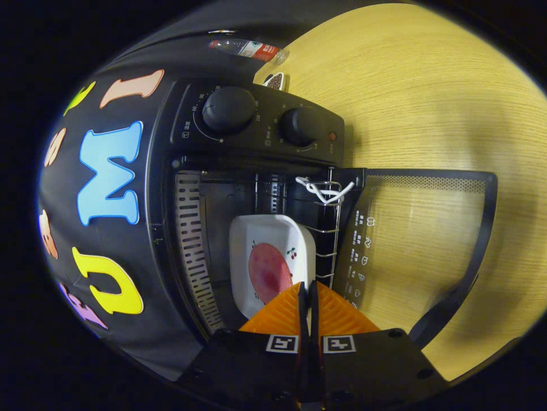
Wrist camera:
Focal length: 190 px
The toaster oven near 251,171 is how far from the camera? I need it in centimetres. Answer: 14.0cm.
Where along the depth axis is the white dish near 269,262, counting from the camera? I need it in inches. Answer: 7.5in.
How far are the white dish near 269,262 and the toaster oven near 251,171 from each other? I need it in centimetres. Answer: 11.2cm.
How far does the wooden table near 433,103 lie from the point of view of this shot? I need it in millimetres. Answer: 96mm.
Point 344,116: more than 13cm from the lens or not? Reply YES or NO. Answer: YES.
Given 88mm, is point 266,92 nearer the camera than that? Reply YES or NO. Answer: NO.
